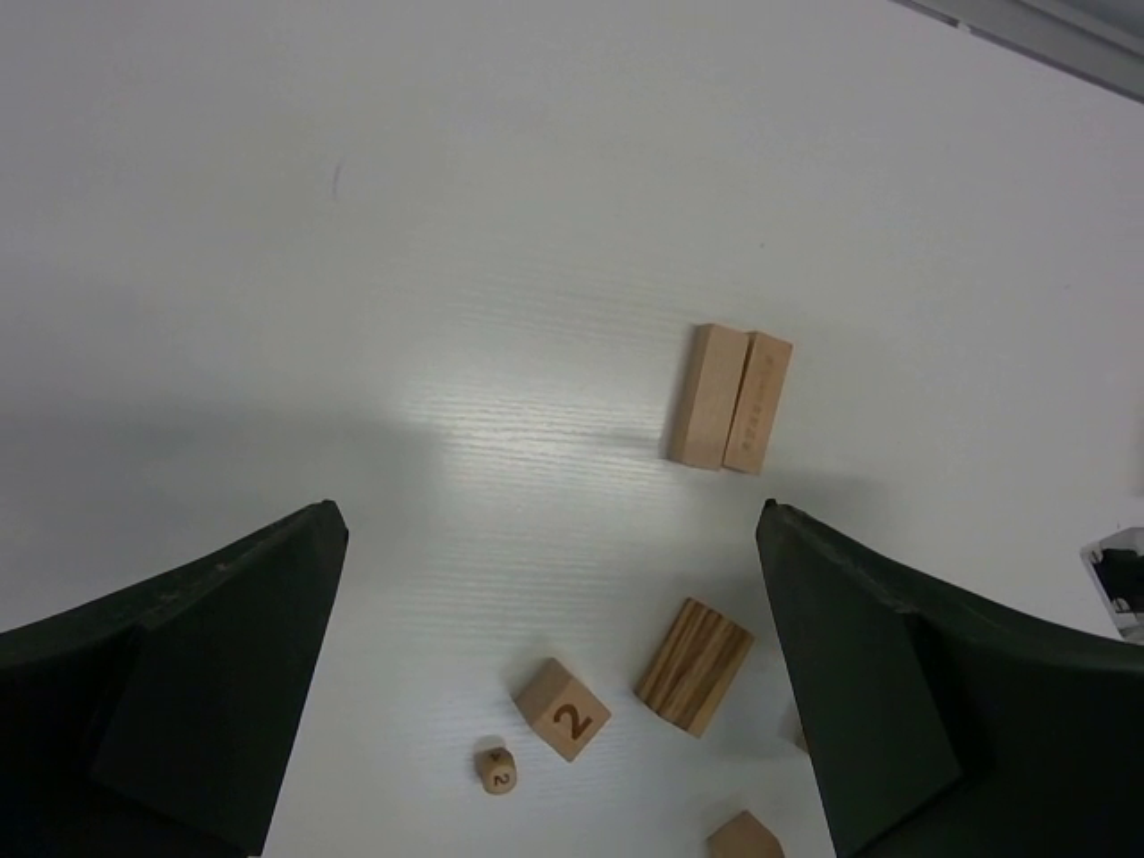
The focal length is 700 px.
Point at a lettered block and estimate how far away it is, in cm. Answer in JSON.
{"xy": [558, 705], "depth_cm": 32.7}
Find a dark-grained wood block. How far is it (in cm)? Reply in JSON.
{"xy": [698, 662], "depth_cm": 35.4}
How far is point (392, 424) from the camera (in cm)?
32.4
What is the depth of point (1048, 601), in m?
0.483
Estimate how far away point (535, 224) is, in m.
0.344
